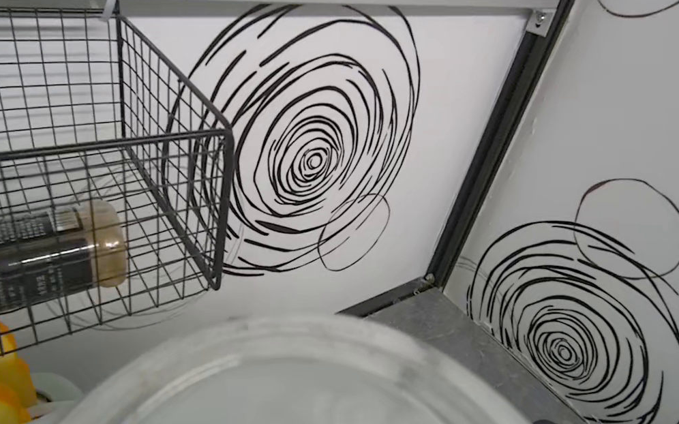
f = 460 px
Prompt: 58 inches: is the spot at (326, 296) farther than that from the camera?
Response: no

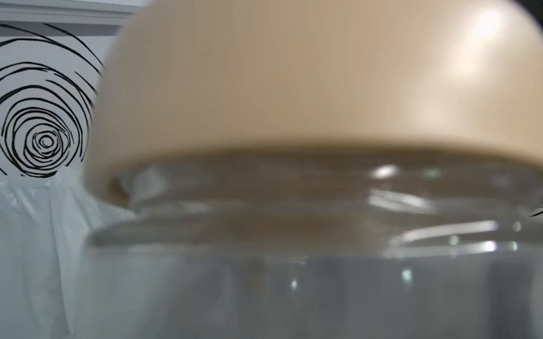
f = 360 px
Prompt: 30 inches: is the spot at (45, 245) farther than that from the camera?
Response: no

